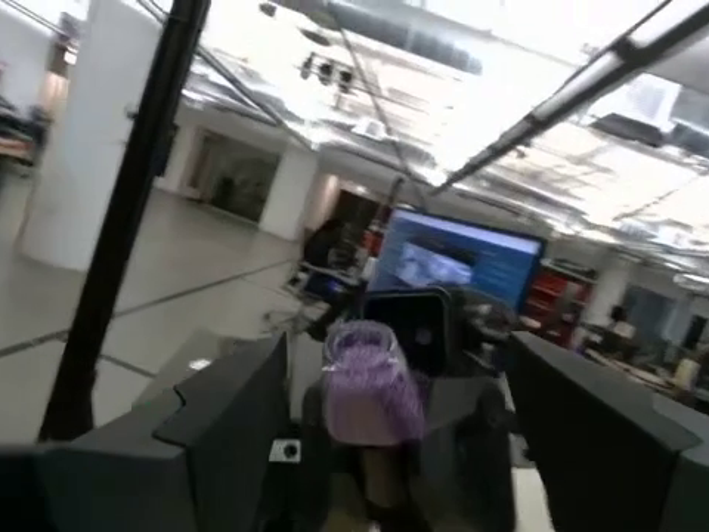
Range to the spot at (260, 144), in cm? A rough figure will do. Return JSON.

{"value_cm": 559}

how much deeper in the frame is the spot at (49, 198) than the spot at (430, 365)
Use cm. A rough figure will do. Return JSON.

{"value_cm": 357}

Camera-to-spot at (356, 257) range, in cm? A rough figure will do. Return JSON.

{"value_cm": 439}

